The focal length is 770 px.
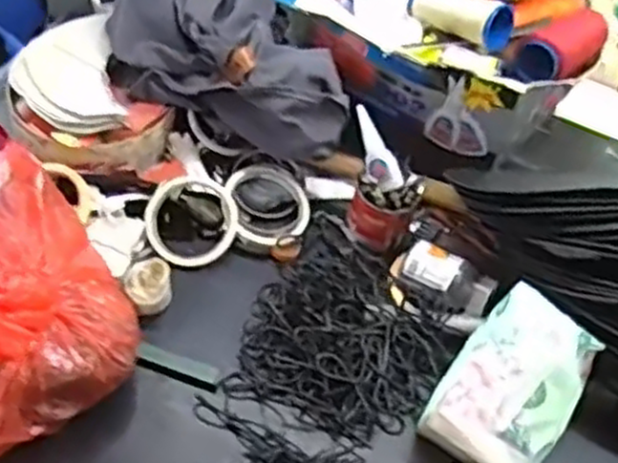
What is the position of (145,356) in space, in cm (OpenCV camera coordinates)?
(-14.4, 11.0, 67.2)

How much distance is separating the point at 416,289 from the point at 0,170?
16.03 inches

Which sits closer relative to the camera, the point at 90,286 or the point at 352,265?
the point at 90,286

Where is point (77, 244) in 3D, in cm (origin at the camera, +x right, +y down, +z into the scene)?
(-21.0, 1.2, 68.6)

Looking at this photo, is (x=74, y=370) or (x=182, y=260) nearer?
(x=74, y=370)

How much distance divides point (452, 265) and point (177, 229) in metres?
0.279

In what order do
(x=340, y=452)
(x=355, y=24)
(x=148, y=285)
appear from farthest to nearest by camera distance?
(x=355, y=24) > (x=148, y=285) > (x=340, y=452)

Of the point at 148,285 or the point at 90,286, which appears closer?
the point at 90,286

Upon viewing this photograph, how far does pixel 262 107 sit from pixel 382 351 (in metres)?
0.258

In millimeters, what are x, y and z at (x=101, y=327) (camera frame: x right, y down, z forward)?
(-169, 79, 621)

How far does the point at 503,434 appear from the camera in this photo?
0.620 metres

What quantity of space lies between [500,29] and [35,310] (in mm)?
498

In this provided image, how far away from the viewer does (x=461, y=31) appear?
2.429ft

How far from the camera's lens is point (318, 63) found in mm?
776

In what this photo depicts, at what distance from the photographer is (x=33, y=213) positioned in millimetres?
658

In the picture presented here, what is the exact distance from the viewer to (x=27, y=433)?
1.952ft

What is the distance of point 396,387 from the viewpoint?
704mm

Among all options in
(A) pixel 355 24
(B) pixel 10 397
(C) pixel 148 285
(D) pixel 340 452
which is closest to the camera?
(B) pixel 10 397

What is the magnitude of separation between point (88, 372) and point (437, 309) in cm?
32.5

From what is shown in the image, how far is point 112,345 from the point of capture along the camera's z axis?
2.033 feet

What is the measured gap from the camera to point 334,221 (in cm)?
82.0

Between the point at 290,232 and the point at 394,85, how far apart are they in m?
0.183

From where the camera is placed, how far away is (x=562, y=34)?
745mm
